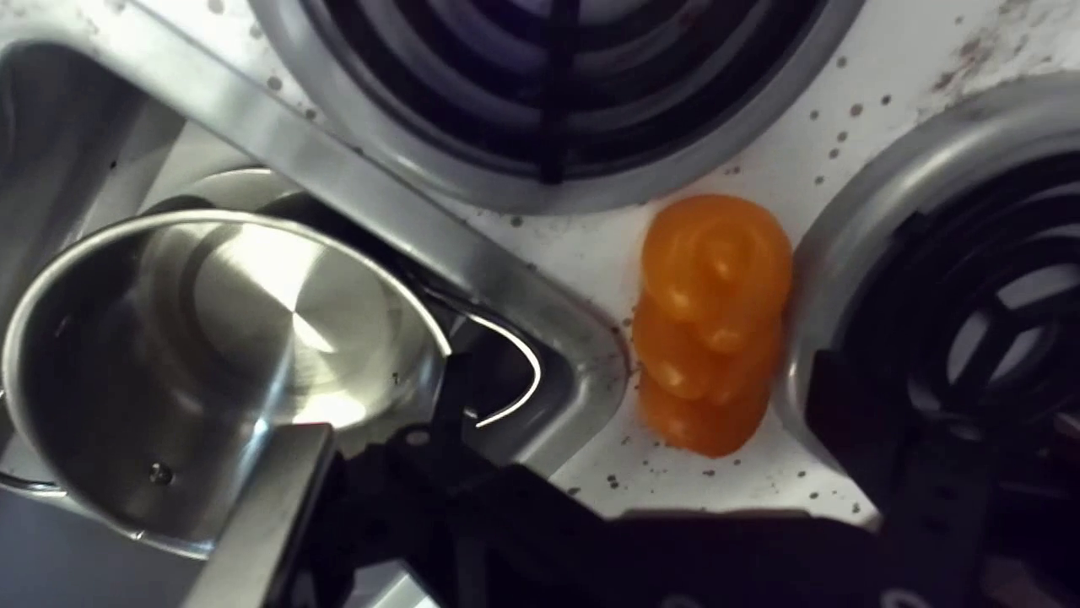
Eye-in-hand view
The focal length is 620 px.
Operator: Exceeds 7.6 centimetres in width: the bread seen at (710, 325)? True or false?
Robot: False.
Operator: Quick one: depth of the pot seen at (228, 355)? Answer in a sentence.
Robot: Along the camera's viewing axis, the pot seen at (228, 355) is 23.8 centimetres out.
